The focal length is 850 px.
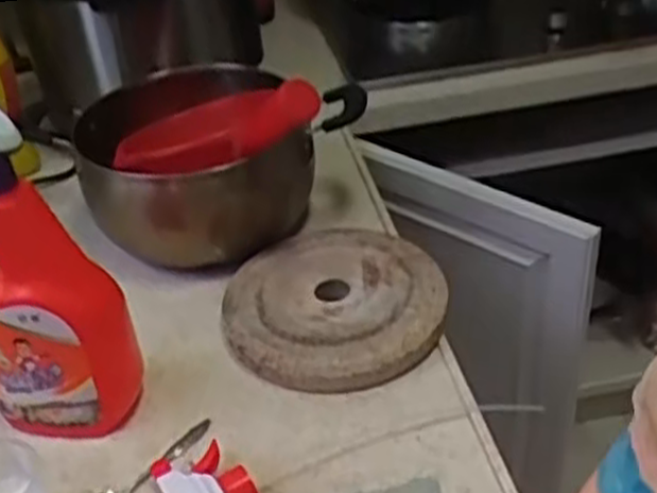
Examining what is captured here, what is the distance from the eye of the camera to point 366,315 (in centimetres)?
78.6

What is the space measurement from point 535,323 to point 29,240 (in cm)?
96.4

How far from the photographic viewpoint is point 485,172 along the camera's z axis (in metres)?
1.565

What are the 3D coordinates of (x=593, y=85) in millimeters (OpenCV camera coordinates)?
(426, -258, 1373)

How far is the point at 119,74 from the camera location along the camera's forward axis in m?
1.088

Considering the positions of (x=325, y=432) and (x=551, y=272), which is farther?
(x=551, y=272)

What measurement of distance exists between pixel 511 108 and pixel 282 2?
1.692 feet

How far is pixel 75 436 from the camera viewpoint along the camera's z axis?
0.702 metres

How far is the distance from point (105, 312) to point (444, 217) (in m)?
0.641

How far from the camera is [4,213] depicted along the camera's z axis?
610 mm

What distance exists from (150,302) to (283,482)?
0.866ft

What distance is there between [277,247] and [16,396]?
31.0cm

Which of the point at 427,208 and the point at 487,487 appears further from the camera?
the point at 427,208

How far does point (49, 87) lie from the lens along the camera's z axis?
112.6cm

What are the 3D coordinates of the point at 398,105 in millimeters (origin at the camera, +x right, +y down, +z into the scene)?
(116, -232, 1406)

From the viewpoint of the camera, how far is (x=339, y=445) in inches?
26.75

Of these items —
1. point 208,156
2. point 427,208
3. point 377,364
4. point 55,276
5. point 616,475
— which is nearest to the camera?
point 616,475

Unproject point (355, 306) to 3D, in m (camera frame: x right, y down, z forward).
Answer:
(0.025, 0.057, 0.805)

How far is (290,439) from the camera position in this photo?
69.1 centimetres

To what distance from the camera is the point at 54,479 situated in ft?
2.209

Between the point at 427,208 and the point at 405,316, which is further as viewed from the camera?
the point at 427,208

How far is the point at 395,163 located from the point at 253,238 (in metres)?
0.390

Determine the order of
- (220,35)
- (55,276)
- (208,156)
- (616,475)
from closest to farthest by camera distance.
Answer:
1. (616,475)
2. (55,276)
3. (208,156)
4. (220,35)
